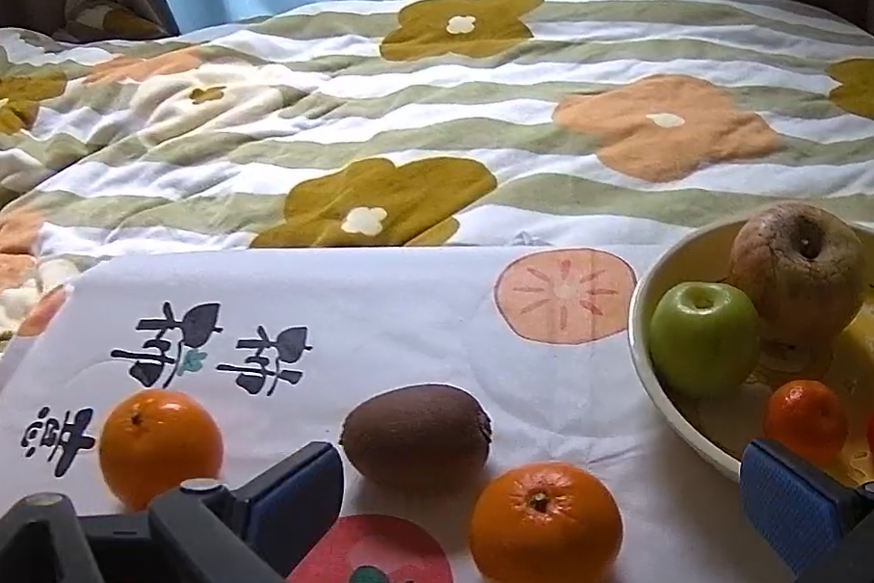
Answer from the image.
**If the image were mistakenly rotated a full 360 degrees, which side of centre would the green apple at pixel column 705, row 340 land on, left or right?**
right

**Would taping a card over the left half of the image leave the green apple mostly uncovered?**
yes

